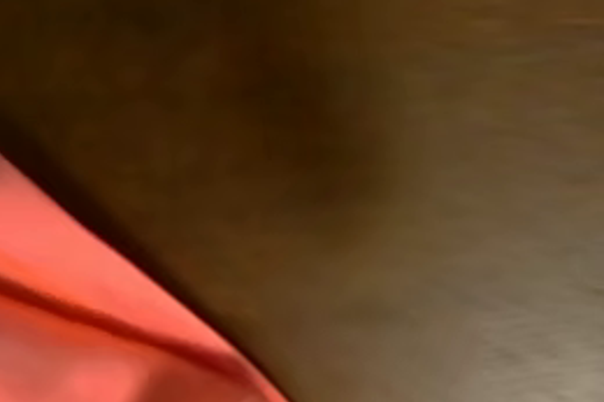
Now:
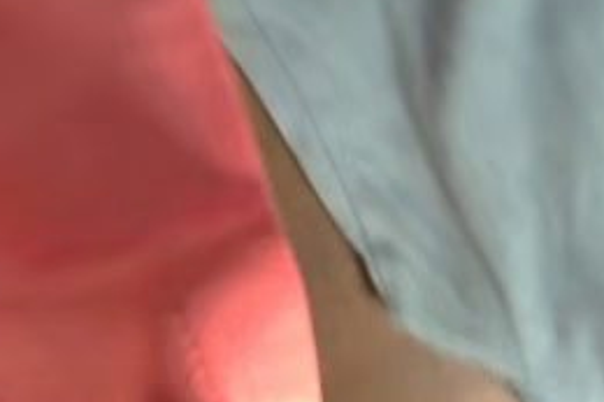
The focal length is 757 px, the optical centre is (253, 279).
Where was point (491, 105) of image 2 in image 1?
out of view
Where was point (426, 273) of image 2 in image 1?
out of view
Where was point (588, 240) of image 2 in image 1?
out of view
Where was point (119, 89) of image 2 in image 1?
out of view
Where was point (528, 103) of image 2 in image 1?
out of view
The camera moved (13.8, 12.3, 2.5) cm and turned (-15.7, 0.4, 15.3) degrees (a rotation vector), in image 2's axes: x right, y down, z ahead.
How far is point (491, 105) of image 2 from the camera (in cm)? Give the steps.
Match in image 1: out of view, so can't triangulate
Estimated depth ~ 18.6 cm
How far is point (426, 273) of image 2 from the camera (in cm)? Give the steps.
Match in image 1: out of view, so can't triangulate
Estimated depth ~ 22.3 cm
